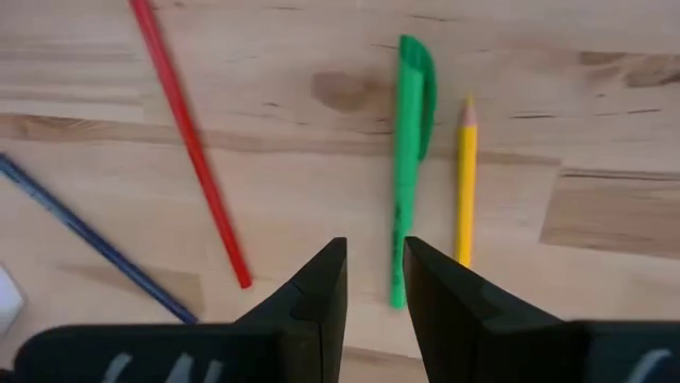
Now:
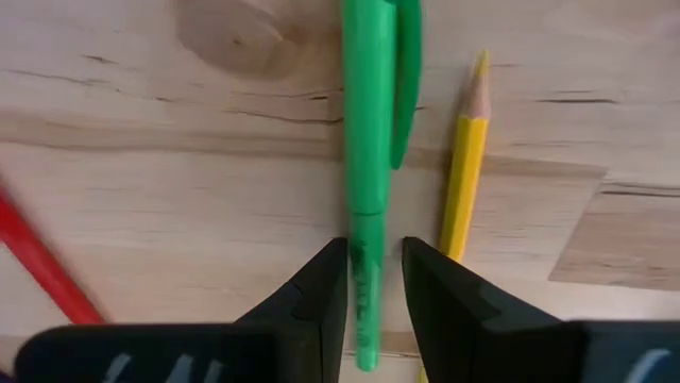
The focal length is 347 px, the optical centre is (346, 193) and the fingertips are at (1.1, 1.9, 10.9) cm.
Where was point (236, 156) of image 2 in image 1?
[335, 154]
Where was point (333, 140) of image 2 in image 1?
[388, 143]
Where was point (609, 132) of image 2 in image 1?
[556, 135]
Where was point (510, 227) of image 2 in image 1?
[503, 200]
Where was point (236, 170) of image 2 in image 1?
[335, 162]
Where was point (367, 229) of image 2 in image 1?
[404, 197]
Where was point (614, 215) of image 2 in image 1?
[576, 192]
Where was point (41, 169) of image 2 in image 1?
[233, 164]
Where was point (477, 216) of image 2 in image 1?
[479, 192]
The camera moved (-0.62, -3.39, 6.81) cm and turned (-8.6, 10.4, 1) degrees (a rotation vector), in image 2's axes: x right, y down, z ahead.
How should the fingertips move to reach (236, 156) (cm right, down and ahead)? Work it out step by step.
Match in image 1: (335, 154)
Lens distortion: small
With the camera's turn undone = (335, 154) rotated by (8.6, -10.4, -1) degrees = (268, 99)
Parallax in y = 99 - 156 = -57 px
Pixels from centre = 99 - 193 = -94 px
Depth = (focal length × move down - pixels from centre × move ahead) / parallax = (347 × (-3.39) - (-94) × 6.81) / (-57) = (-1176.33 - (-640.14)) / (-57) = -536.19 / (-57) = 9.4 cm
Right of the camera = (x - centre x) × depth / focal length = (236 - 346) × 9.4 / 347 = -3.0 cm
Down from the camera = (y - centre y) × depth / focal length = (156 - 193) × 9.4 / 347 = -1.0 cm
From the fingertips = (right, down, depth) - fingertips = (-3.0, -1.0, 9.4) - (1.1, 1.9, 10.9) = (-4.1, -2.9, -1.5) cm
Would closing now pinch that exact spot? no
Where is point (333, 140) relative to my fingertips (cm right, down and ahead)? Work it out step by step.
Match in image 1: (388, 143)
Lens distortion: small
With the camera's turn undone = (388, 143) rotated by (8.6, -10.4, -1) degrees = (324, 88)
Parallax in y = 88 - 140 = -52 px
Pixels from centre = 88 - 193 = -105 px
Depth = (focal length × move down - pixels from centre × move ahead) / parallax = (347 × (-3.39) - (-105) × 6.81) / (-52) = (-1176.33 - (-715.05)) / (-52) = -461.28 / (-52) = 8.9 cm
Right of the camera = (x - centre x) × depth / focal length = (333 - 346) × 8.9 / 347 = -0.3 cm
Down from the camera = (y - centre y) × depth / focal length = (140 - 193) × 8.9 / 347 = -1.4 cm
From the fingertips = (right, down, depth) - fingertips = (-0.3, -1.4, 8.9) - (1.1, 1.9, 10.9) = (-1.4, -3.3, -2.0) cm
Would closing now pinch that exact spot? no
